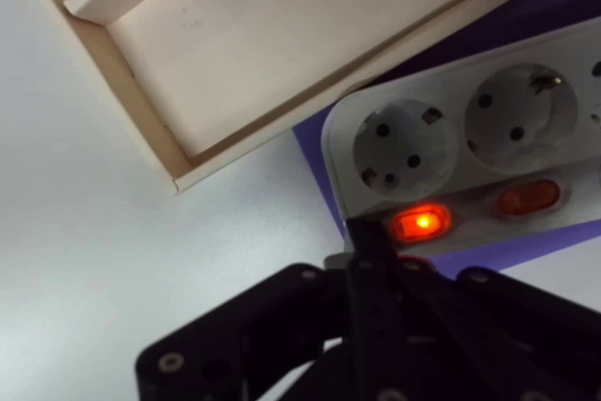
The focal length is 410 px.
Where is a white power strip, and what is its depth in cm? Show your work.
Location: (526, 113)
Edge pixels: (477, 55), (528, 233)
Size in the image = √((528 - 477)² + (233 - 55)²) = 185 px
Actual size ≈ 7.2 cm
Depth = focal length · actual size / size in the image = 410 · 7.2 / 185 = 16.0 cm
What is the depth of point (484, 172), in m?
0.156
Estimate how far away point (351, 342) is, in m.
0.088
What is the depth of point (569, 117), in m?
0.148
